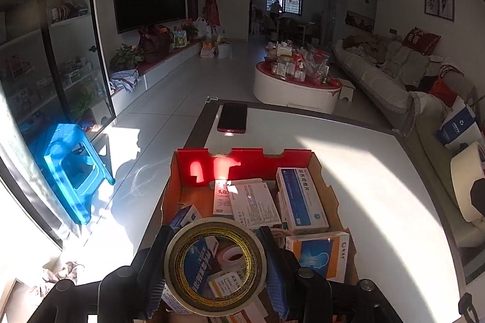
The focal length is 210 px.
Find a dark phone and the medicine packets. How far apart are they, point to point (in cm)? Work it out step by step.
Dark phone: at (233, 119), depth ≈ 51.6 cm
Medicine packets: at (301, 199), depth ≈ 31.4 cm
Gap across the image ≈ 19.6 cm
Depth gap = 51.6 - 31.4 = 20.2 cm
Straight-line distance = √(gap across the image² + depth gap²) = √(19.6² + 20.2²) = 28.1 cm
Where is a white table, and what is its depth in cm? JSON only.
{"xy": [375, 178], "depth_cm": 37.9}
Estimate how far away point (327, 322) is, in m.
0.047
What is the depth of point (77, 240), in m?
0.856
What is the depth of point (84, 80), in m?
1.259
